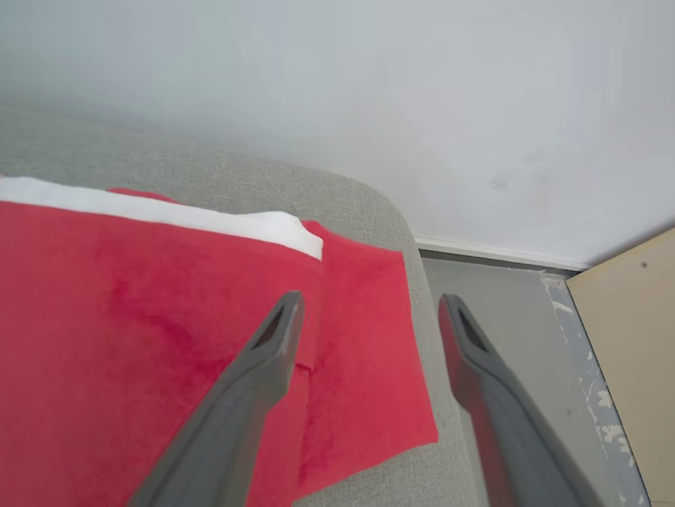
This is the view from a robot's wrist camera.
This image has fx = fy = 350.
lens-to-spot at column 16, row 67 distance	363 mm
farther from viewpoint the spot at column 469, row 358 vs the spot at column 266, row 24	the spot at column 266, row 24
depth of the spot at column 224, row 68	368 mm
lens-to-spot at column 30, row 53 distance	353 mm
